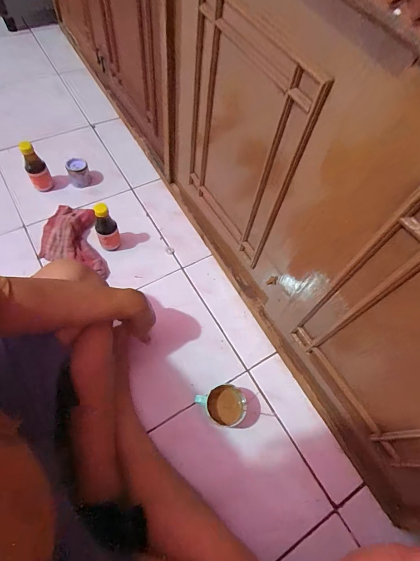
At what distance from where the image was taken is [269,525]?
0.576m

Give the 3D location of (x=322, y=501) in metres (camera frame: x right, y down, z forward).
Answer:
(0.204, 0.400, 0.590)

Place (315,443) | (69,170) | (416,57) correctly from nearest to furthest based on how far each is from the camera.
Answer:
(416,57)
(315,443)
(69,170)

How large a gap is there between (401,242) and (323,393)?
0.417 meters

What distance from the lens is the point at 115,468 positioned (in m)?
0.517

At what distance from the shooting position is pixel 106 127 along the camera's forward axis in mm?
1228

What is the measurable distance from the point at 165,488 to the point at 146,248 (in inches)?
22.33

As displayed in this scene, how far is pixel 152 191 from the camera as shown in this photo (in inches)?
38.85

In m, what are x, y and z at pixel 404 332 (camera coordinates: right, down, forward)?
(0.261, 0.070, 0.438)

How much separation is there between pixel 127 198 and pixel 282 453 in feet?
2.576

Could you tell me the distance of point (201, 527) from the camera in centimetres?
47.3

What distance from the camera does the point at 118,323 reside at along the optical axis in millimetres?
693

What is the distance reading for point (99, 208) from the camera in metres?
0.765

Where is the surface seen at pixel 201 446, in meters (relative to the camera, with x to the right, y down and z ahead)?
(-0.017, 0.332, 0.652)

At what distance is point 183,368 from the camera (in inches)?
28.62

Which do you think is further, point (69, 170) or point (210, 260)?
point (69, 170)

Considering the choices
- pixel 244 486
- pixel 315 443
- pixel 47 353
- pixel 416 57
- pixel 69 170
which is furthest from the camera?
pixel 69 170

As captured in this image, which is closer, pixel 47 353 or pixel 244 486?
pixel 47 353

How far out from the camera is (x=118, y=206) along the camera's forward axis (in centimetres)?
96.9

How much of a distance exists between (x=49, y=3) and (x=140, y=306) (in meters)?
1.681

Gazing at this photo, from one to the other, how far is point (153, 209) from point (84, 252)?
254mm

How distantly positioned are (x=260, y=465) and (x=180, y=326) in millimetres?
337
